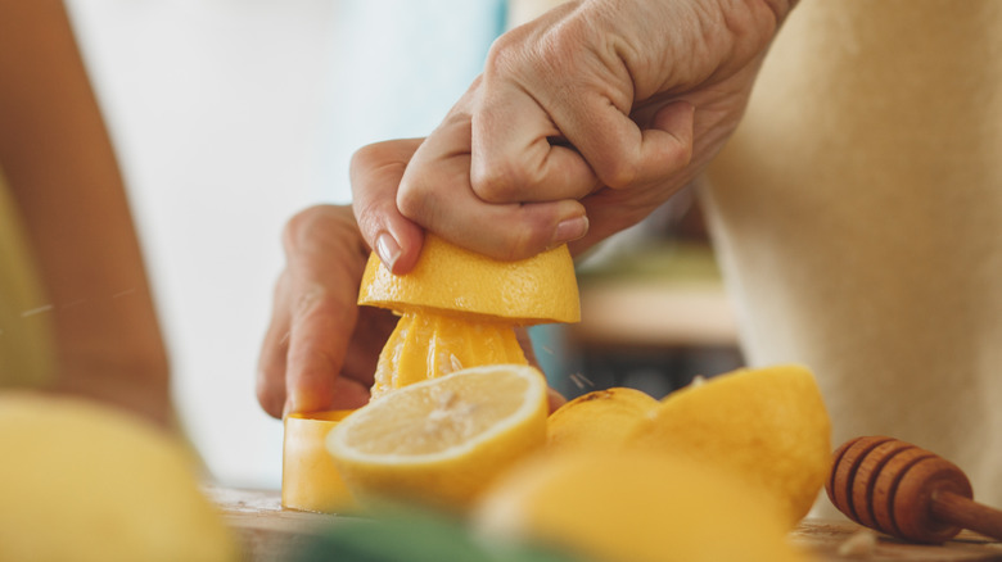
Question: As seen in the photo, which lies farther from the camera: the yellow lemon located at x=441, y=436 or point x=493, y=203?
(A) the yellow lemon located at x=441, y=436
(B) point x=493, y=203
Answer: B

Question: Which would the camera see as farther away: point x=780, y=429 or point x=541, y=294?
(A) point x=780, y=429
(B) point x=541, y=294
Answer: B

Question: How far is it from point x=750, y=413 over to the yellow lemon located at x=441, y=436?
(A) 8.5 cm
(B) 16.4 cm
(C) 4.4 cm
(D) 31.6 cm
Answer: A

